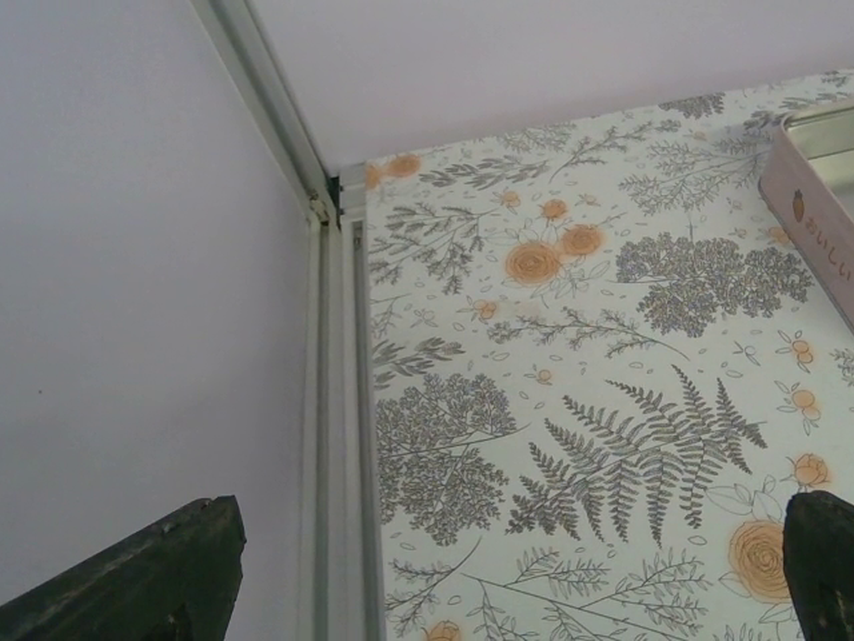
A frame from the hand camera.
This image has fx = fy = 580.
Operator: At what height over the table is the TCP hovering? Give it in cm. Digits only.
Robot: 23.0
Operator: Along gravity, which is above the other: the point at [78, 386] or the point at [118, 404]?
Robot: point at [78, 386]
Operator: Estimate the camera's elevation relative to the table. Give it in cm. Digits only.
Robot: 32.8
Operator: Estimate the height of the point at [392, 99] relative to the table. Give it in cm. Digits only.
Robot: 4.3
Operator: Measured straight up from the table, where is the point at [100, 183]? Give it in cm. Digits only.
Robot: 17.6
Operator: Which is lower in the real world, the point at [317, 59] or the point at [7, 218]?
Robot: point at [317, 59]
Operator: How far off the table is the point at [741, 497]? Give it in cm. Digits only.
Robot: 0.0
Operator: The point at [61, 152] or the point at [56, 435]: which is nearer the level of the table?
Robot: point at [56, 435]
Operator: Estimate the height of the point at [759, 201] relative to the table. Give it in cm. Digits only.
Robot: 0.0
